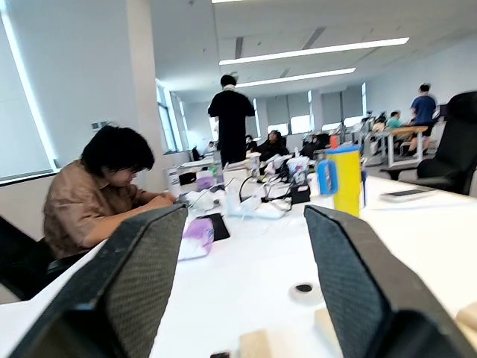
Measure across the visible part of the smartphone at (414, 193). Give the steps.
Real size ≈ 17.4 cm
Edge pixels: (382, 199), (435, 190)
Size in pixels = √((435 − 382)² + (199 − 190)²) = 54 px
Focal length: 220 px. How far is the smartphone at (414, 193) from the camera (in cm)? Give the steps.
Depth = focal length × real size ÷ size in pixels = 220 × 17.4 ÷ 54 = 70.9 cm
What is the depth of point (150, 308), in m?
0.068
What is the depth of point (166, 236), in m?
0.079
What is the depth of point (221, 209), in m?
0.945
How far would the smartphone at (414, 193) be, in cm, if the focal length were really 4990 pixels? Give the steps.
Depth = focal length × real size ÷ size in pixels = 4990 × 17.4 ÷ 54 = 1607.9 cm
